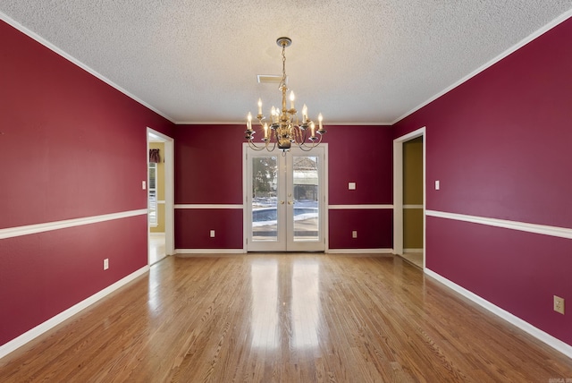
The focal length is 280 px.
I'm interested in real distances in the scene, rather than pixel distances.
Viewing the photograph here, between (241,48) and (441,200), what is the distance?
310cm

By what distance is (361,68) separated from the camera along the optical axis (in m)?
2.95

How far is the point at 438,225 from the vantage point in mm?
3830

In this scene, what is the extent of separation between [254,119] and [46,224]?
3.36 metres

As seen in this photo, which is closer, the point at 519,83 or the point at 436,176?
the point at 519,83

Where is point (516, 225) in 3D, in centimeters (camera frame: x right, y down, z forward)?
(208, 30, 255)

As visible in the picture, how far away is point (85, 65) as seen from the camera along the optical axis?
2.88 meters

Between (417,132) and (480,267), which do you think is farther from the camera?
(417,132)

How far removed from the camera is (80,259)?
285cm

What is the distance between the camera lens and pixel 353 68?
295cm

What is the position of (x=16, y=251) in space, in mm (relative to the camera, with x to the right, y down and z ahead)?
(-2075, 465, 2172)

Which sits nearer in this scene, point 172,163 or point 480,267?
point 480,267

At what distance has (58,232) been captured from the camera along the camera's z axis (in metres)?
2.57

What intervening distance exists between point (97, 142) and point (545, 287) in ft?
14.7

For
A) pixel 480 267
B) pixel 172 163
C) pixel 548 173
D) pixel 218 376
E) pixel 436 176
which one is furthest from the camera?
pixel 172 163

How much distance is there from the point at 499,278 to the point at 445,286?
87cm

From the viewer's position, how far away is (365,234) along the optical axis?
213 inches

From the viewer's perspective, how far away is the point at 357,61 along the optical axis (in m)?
2.79

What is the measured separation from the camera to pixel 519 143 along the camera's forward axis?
252cm

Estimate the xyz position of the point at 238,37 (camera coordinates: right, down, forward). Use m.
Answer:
(-0.40, -1.28, 2.35)

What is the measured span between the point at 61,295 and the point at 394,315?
10.2 ft

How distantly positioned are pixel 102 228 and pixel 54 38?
74.7 inches

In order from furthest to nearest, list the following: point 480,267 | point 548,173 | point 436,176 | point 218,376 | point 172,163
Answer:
point 172,163, point 436,176, point 480,267, point 548,173, point 218,376
